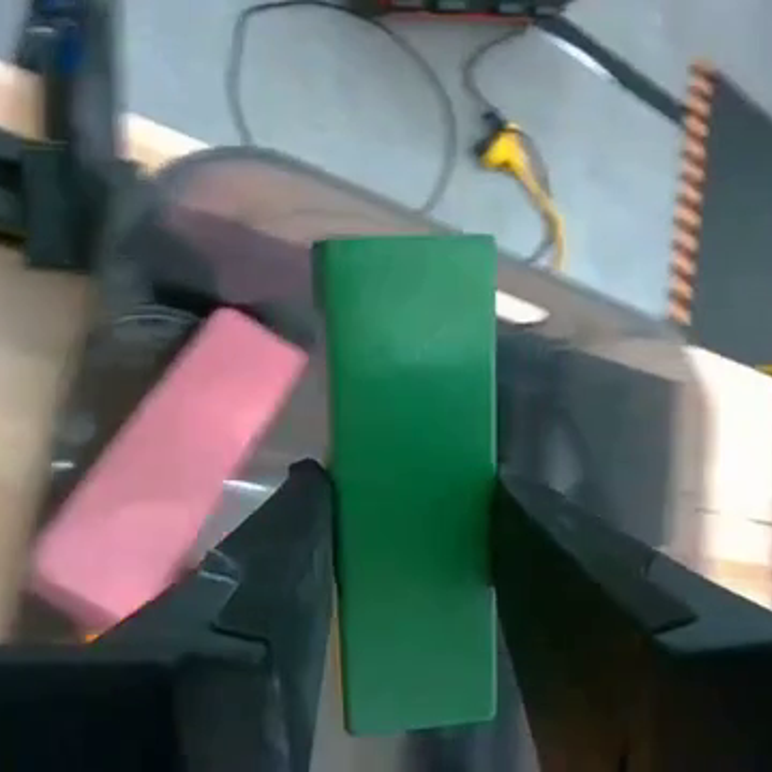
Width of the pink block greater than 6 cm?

no

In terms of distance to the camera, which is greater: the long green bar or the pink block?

pink block

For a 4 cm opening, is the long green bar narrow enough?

yes

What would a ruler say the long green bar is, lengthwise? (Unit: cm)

7

